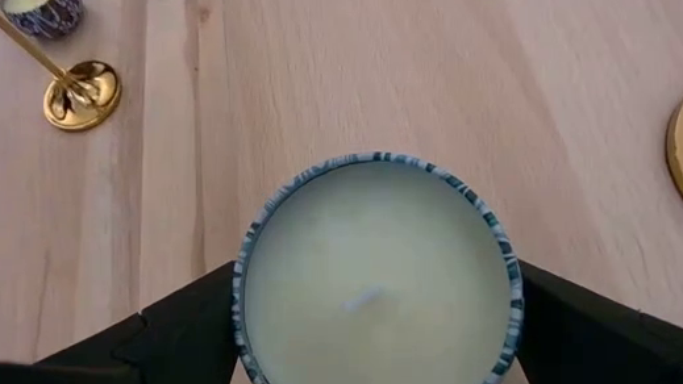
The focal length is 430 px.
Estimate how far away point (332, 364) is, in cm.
9.1
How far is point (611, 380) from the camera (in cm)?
6.7
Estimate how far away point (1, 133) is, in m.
0.351
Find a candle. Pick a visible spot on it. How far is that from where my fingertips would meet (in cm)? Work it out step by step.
Where the fingertips would meet: at (370, 276), depth ≈ 10.9 cm
Candle: at (378, 287), depth ≈ 9.4 cm
Forward = object depth − fingertip depth = 9.4 − 10.9 = -1.5 cm
Right of the fingertips ≈ 0.0 cm
Down from the fingertips ≈ 0.0 cm
Total distance = √(forward² + right² + down²) = √((-1.5)² + 0.0² + 0.0²) = 1.5 cm
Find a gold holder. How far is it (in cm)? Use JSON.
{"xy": [83, 94], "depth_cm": 34.0}
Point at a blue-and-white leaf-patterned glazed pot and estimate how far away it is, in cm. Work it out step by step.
Position in the image: (291, 192)
Edges: (233, 293), (521, 293)
Apparent span = 521 − 233 = 288 px
True span ≈ 6.0 cm
Depth = focal length × true span ÷ apparent span = 430 × 6.0 ÷ 288 = 9.0 cm
